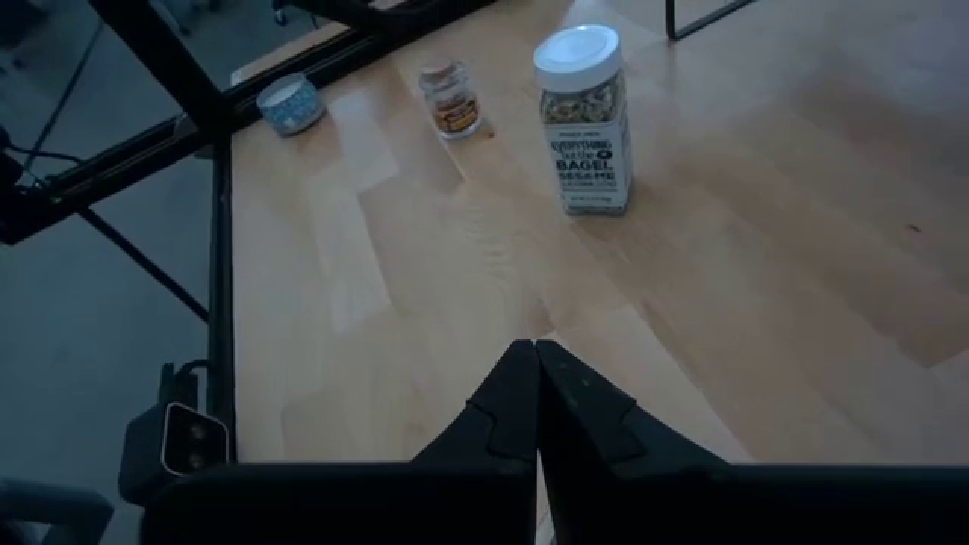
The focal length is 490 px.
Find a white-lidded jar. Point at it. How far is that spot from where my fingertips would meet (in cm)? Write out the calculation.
Where the fingertips would meet: pixel (536, 356), depth ≈ 10.9 cm
White-lidded jar: pixel (580, 77), depth ≈ 24.8 cm
Forward = object depth − fingertip depth = 24.8 − 10.9 = 13.9 cm
Right of the fingertips ≈ 3.6 cm
Down from the fingertips ≈ -11.7 cm
Total distance = √(forward² + right² + down²) = √(13.9² + 3.6² + (-11.7)²) = 18.5 cm
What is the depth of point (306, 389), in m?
0.309
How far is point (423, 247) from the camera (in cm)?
35.8
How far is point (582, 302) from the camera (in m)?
0.289
